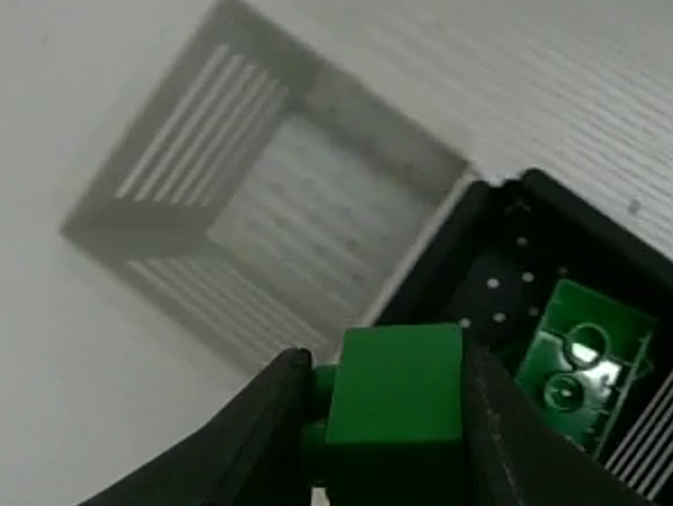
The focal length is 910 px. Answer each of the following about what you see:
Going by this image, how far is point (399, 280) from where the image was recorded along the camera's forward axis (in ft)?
0.701

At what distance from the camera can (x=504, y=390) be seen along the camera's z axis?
0.390ft

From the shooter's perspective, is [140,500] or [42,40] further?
[42,40]

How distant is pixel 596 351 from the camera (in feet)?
0.869

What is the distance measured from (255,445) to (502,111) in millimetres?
232

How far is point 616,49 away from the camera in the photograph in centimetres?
30.3

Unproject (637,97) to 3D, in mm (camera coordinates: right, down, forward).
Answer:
(103, -53, 302)

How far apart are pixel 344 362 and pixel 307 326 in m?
0.192

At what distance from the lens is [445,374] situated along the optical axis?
0.427 ft

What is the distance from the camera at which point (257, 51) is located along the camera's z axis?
0.261m

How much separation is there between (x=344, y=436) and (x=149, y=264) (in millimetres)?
144

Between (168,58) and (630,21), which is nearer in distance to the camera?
(168,58)

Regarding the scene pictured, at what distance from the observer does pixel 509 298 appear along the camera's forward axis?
282mm

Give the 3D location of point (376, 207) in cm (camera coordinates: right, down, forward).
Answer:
(1.5, -1.6, 31.9)

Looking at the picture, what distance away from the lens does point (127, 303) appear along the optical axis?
1.118 ft

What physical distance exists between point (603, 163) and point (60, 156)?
0.198 metres

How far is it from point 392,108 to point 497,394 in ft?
0.383

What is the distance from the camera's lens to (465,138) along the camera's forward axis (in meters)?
0.314

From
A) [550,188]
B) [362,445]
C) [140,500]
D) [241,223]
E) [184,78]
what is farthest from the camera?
[241,223]

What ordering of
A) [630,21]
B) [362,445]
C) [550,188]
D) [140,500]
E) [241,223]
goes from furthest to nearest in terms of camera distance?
1. [241,223]
2. [630,21]
3. [550,188]
4. [362,445]
5. [140,500]

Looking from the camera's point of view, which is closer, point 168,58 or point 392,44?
point 168,58

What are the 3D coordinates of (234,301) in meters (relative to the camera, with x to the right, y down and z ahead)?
(-0.033, 0.016, 0.307)

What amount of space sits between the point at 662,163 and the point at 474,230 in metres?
0.114
